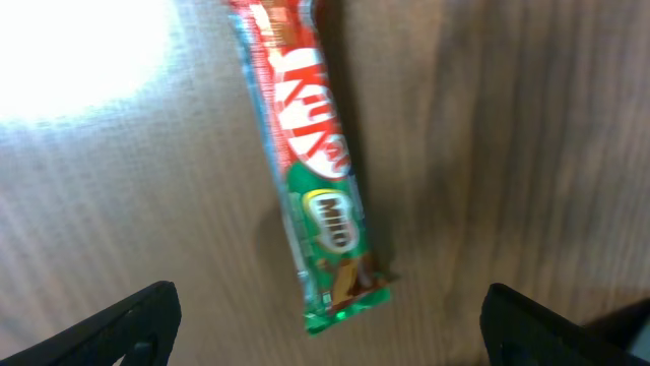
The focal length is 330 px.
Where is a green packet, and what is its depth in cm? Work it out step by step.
Pixel: (341, 281)
Endpoints: (271, 167), (346, 149)
Apparent size = sqrt((346 - 271)**2 + (167 - 149)**2) = 77 px
Real size ~ 2.6 cm
Distance = focal length * real size / apparent size = 330 * 2.6 / 77 = 11.1 cm
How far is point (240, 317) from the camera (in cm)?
15.5
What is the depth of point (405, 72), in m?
0.12
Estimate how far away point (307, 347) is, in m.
0.17
